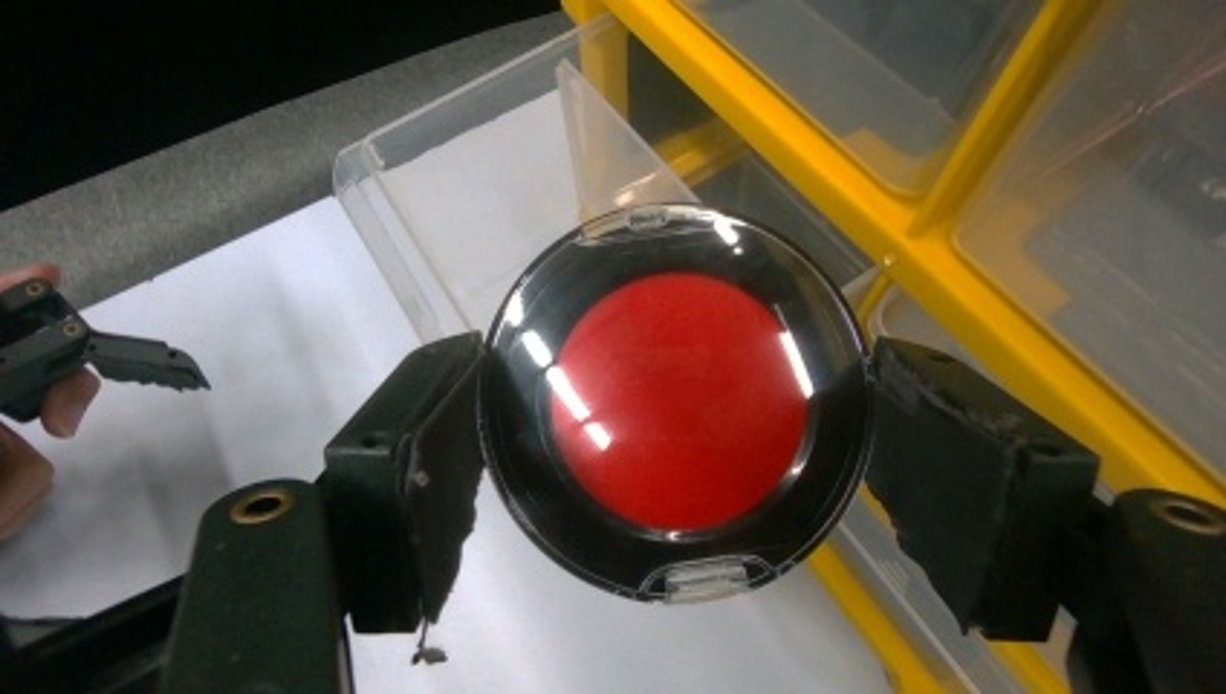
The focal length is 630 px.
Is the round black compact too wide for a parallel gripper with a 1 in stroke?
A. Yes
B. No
A
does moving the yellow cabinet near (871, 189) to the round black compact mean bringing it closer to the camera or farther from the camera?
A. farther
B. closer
B
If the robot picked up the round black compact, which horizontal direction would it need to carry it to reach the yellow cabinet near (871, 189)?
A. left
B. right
B
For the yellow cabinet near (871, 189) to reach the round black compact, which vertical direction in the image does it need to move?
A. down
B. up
A
